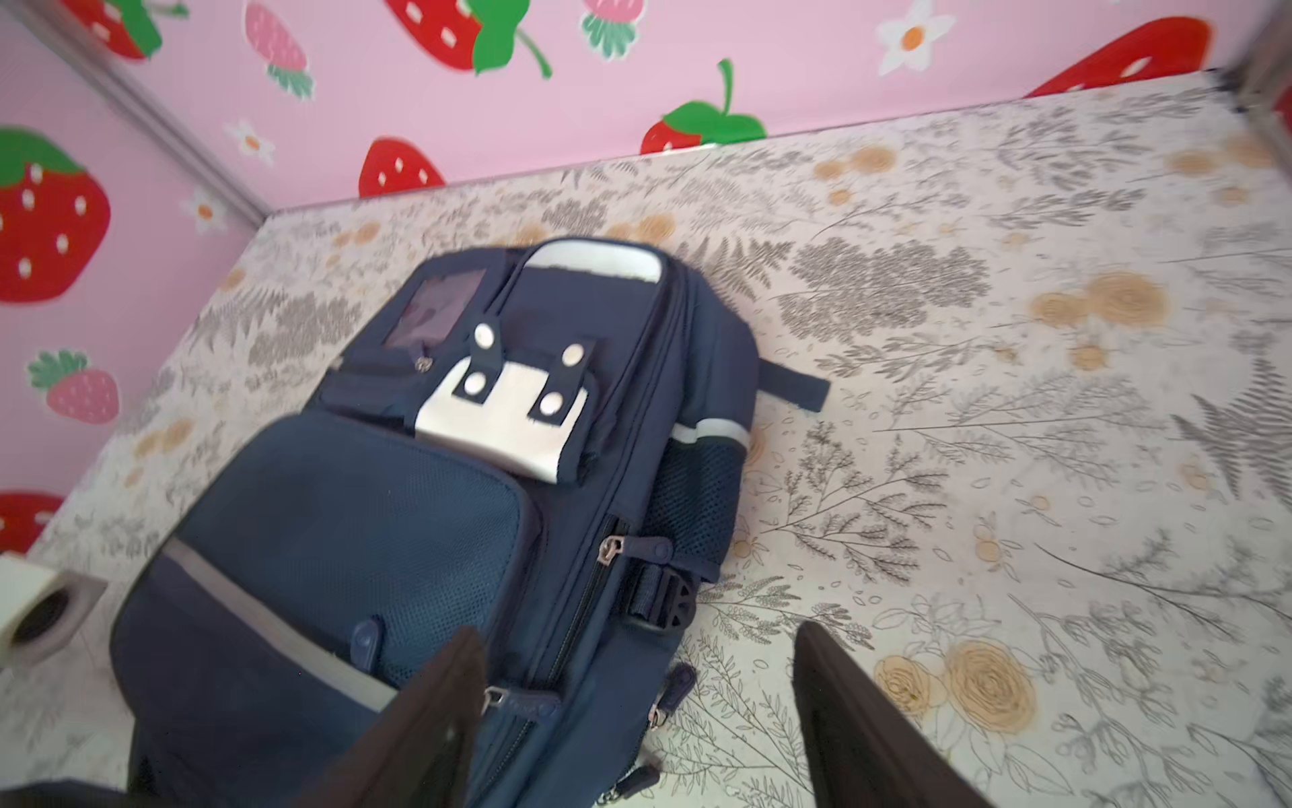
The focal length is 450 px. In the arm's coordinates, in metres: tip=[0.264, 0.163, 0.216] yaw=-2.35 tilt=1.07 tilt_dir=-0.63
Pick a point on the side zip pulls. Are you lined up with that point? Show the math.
Side zip pulls: at (606, 551)
Going straight down, the gripper lands at: (727, 692)
Error right in the image ≈ -0.046 m
Error up in the image ≈ 0.054 m
Image right, in the arm's axes = (cos(yaw), sin(yaw)) = (cos(-2.35), sin(-2.35)) = (-0.703, -0.711)
Image up, in the arm's axes = (-sin(yaw), cos(yaw)) = (0.711, -0.703)
Move = error right × image right + error up × image up = -0.046 × (-0.703, -0.711) + 0.054 × (0.711, -0.703) = (0.071, -0.005) m
New position = tip + move = (0.264, 0.163) + (0.071, -0.005) = (0.335, 0.158) m
Distance to move = √(0.071² + (-0.005)²) = 0.071 m
Lined up (within 0.02 m)? 0.071 ≥ 0.02, so no
